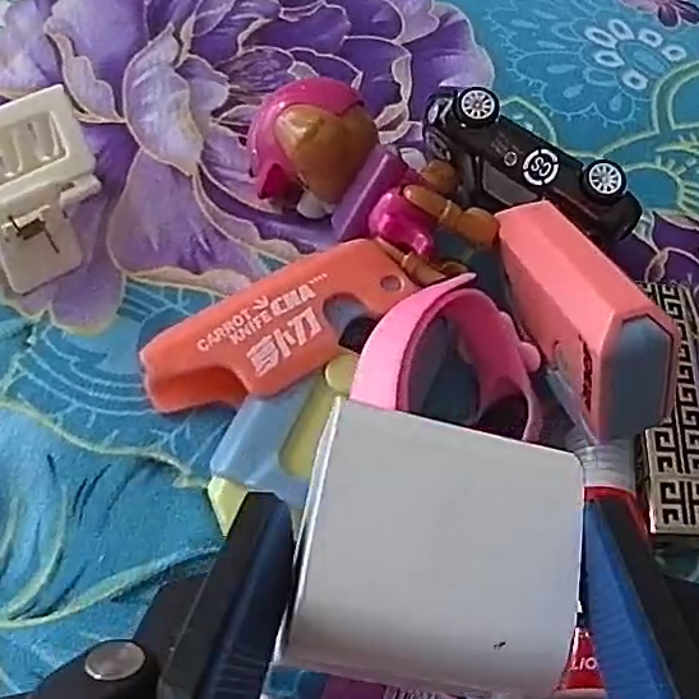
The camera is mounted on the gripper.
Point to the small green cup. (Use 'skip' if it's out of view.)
skip

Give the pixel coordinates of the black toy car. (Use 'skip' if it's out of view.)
(535, 175)

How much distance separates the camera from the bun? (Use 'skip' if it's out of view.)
skip

